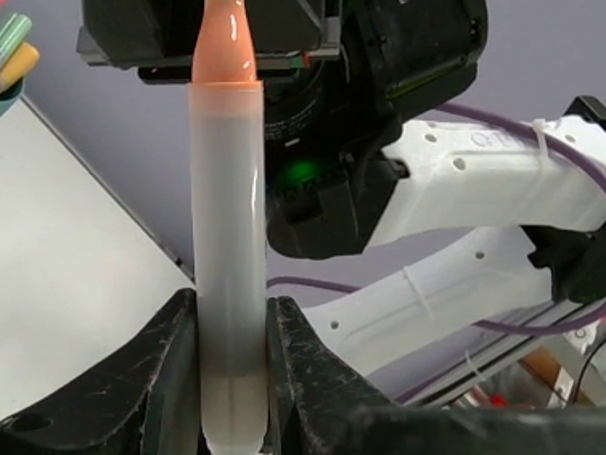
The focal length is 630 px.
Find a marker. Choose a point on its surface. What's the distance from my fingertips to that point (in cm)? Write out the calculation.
Where the fingertips would meet: at (235, 304), depth ≈ 14.9 cm
Marker: at (225, 97), depth ≈ 11.4 cm
Forward = object depth - fingertip depth = 11.4 - 14.9 = -3.5 cm
Right of the fingertips ≈ 0.0 cm
Down from the fingertips ≈ -4.1 cm
Distance = √(forward² + right² + down²) = √((-3.5)² + 0.0² + (-4.1)²) = 5.4 cm
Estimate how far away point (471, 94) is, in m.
0.696
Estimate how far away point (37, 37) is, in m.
0.739
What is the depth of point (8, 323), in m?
0.482
